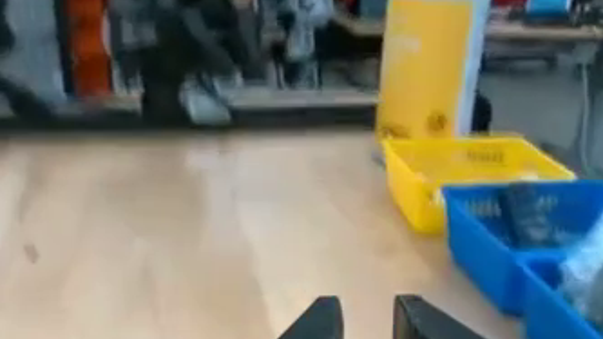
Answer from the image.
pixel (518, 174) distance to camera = 23.4 inches
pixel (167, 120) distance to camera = 29.4 inches
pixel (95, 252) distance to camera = 18.0 inches
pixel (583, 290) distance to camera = 13.9 inches
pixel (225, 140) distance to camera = 28.5 inches
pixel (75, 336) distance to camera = 14.3 inches
